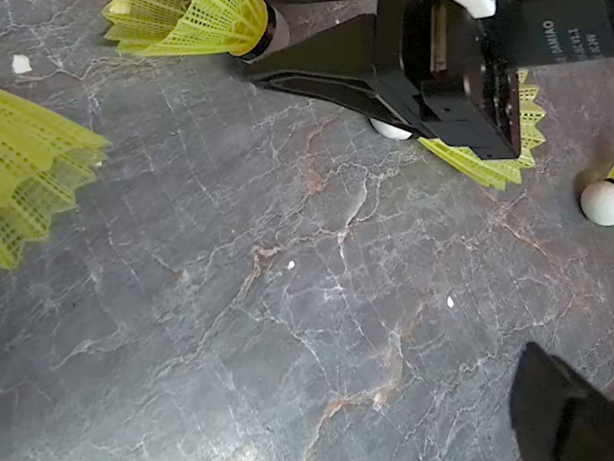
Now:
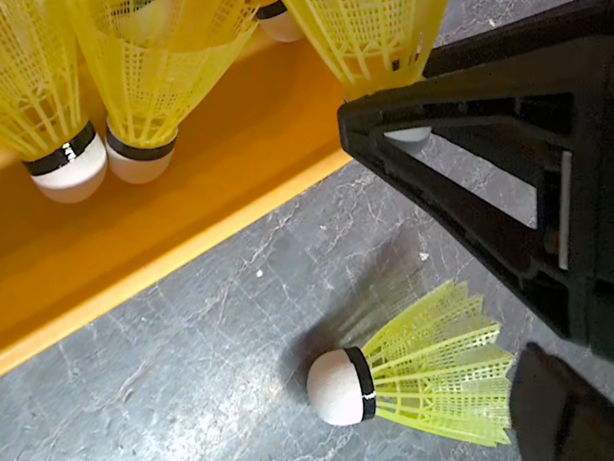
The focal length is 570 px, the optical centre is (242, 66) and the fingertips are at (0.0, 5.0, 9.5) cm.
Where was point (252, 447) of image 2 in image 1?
[324, 135]
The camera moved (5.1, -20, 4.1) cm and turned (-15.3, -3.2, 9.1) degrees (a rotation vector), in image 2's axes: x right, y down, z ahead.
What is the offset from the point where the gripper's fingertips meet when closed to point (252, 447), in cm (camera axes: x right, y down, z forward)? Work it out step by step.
Same point in image 1: (324, 135)
Lens distortion: small
With the camera's turn undone = (324, 135) rotated by (15.3, 3.2, -9.1) degrees = (355, -34)
Disparity in y = -34 - 447 = -481 px
Pixels from centre = -34 - 66 = -100 px
Depth = (focal length * move down - pixels from centre * move ahead) / disparity = (570 * (-20) - (-100) * 4.1) / (-481) = (-11400 - (-410)) / (-481) = -10990 / (-481) = 22.8 cm
Right of the camera ≈ 0.4 cm
Down from the camera ≈ 14.3 cm
Offset = (right, down, depth) - fingertips = (0.4, 14.3, 22.8) - (0.0, 5.0, 9.5) = (0.4, 9.3, 13.3) cm
Would closing now pinch that exact spot? no
